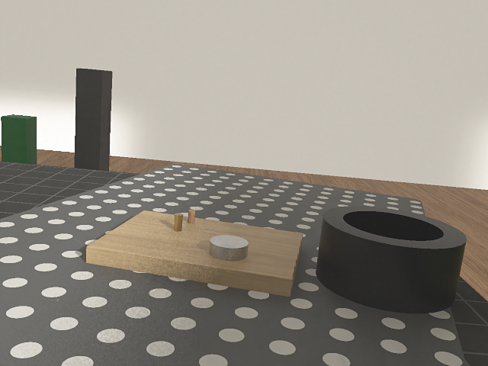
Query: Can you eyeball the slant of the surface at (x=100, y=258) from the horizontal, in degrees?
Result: 90
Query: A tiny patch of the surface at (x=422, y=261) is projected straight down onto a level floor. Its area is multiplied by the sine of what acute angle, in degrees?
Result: 0
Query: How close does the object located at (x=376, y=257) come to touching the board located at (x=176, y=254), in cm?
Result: 1.6
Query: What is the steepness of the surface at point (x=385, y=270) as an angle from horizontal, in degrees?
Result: 90
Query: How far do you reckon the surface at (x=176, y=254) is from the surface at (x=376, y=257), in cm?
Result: 14.7
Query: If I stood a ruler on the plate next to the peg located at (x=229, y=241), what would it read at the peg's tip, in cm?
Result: 1.0
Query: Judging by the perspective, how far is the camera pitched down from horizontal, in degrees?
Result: 12
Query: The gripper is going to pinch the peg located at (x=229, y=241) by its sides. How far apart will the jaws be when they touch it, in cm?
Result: 3.0
